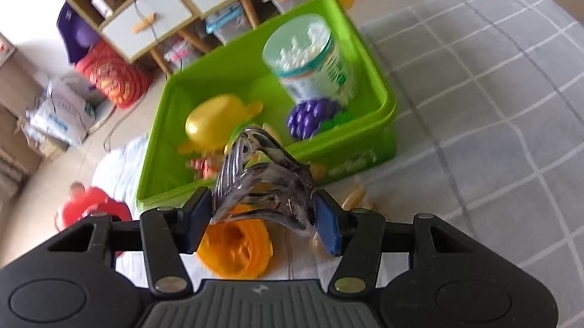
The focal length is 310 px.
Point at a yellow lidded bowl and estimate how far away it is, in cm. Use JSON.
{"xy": [212, 123], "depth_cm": 31.9}
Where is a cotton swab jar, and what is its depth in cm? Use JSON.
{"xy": [310, 64], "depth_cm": 25.3}
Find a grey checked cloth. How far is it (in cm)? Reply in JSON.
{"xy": [495, 93], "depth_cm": 20.9}
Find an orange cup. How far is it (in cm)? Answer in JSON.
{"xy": [236, 245], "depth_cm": 25.6}
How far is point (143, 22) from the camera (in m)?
1.057
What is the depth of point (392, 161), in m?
0.229
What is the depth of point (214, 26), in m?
1.142
